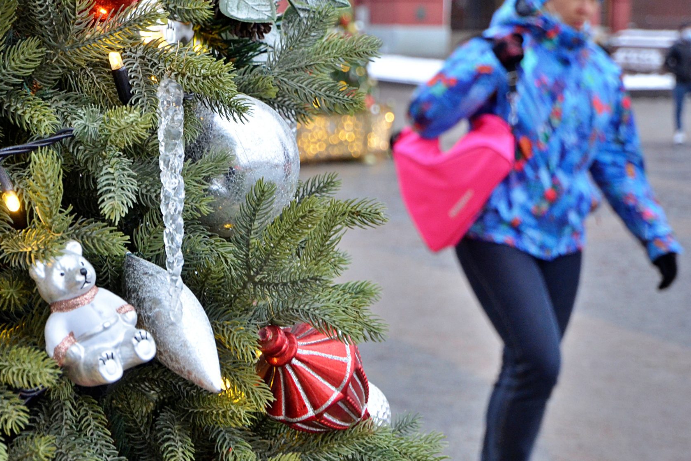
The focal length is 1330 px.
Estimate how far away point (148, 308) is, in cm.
76.3
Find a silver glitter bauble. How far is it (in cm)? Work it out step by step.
Position in the image: (249, 160)
Opposite edges: (226, 237), (263, 103)
Apparent size = √((263 - 226)² + (237 - 103)²) = 139 px
Real size ≈ 9.1 cm
Distance = focal length · real size / apparent size = 1330 · 9.1 / 139 = 87.1 cm
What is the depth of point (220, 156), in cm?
85.9
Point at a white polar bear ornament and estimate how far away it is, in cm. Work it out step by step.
Position in the image: (88, 321)
Opposite edges: (50, 260), (121, 376)
Apparent size = √((121 - 50)² + (376 - 260)²) = 136 px
Real size ≈ 7.4 cm
Distance = focal length · real size / apparent size = 1330 · 7.4 / 136 = 72.4 cm
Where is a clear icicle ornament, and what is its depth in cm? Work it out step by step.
Position in the image: (172, 180)
Opposite edges: (168, 77), (174, 313)
Apparent size = √((174 - 168)² + (313 - 77)²) = 236 px
Real size ≈ 13.4 cm
Distance = focal length · real size / apparent size = 1330 · 13.4 / 236 = 75.5 cm
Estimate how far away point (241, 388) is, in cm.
82.9
